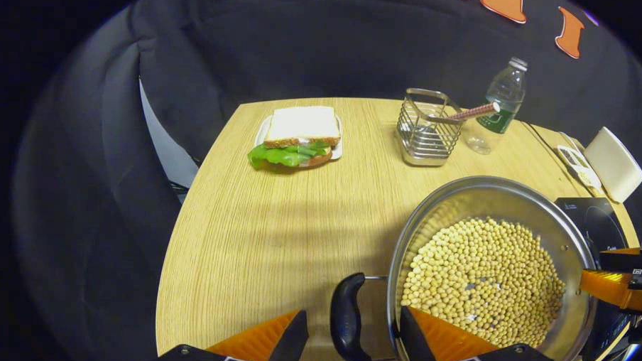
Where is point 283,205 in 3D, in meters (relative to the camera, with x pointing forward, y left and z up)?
(0.302, 0.052, -0.037)

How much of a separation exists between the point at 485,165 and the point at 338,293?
0.386 m

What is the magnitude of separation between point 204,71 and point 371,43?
382mm

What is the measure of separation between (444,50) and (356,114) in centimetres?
28.2

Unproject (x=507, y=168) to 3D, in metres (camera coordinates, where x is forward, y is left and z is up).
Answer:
(0.344, -0.368, 0.042)

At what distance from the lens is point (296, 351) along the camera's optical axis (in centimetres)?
9.6

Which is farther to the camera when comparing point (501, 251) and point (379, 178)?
point (379, 178)

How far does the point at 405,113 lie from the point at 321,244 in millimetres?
268

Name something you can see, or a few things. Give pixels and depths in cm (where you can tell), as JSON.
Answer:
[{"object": "wire basket", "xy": [427, 131]}, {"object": "plate", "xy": [338, 151], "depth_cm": 35.5}, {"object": "steel pot", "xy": [577, 248]}, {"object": "wooden table", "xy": [264, 234], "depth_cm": 27.1}]

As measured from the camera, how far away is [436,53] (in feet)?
1.303

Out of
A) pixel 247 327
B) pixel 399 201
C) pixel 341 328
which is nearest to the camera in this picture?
pixel 341 328

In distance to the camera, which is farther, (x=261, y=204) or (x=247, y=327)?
(x=261, y=204)

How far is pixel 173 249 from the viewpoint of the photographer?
10.25 inches

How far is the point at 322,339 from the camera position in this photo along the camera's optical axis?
0.177m

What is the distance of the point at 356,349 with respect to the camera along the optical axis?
10.8 cm

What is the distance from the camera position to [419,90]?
1.113 ft

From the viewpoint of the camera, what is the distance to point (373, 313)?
19.2 centimetres

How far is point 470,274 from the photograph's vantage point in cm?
19.5
